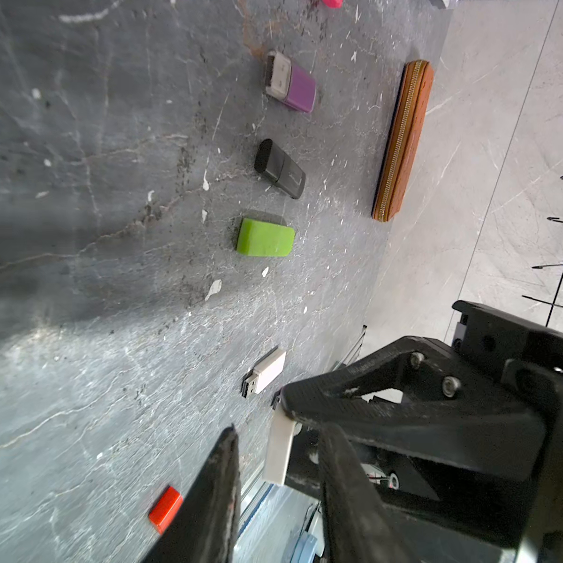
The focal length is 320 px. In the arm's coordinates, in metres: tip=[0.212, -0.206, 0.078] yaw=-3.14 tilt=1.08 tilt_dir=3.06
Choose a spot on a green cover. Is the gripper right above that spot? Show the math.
Green cover: at (265, 239)
Spot straight below the gripper: (129, 364)
Error right in the picture ≈ 0.087 m
Error up in the picture ≈ 0.015 m
Picture right, in the arm's axes = (cos(yaw), sin(yaw)) = (cos(-3.14), sin(-3.14)) = (-1.000, -0.002)
Picture up, in the arm's axes = (-sin(yaw), cos(yaw)) = (0.002, -1.000)
Move = error right × picture right + error up × picture up = 0.087 × (-1.000, -0.002) + 0.015 × (0.002, -1.000) = (-0.087, -0.015) m
Goal = tip + move = (0.212, -0.206) + (-0.087, -0.015) = (0.125, -0.221) m
Distance to move = √((-0.087)² + (-0.015)²) = 0.088 m
Lined up (within 0.02 m)? 0.088 ≥ 0.02, so no
